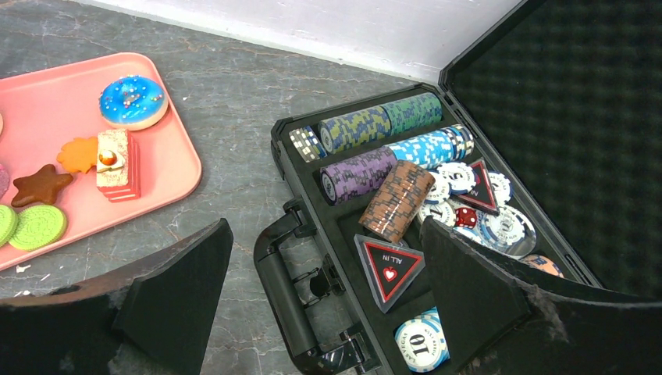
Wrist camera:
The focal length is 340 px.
Operator: If this picture were projected onto a translucent screen, which side would the blue donut be on for someone watching from behind it: left or right?
Robot: right
Operator: Which of the gripper's sides, left or right, faces away from the blue donut from the wrist camera's view?
Robot: right
